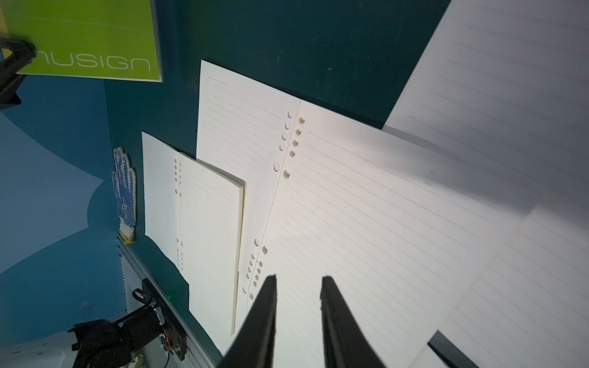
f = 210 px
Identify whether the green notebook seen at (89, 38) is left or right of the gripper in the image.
left
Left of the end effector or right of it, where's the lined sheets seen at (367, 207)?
right
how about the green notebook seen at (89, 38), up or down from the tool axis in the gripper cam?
up
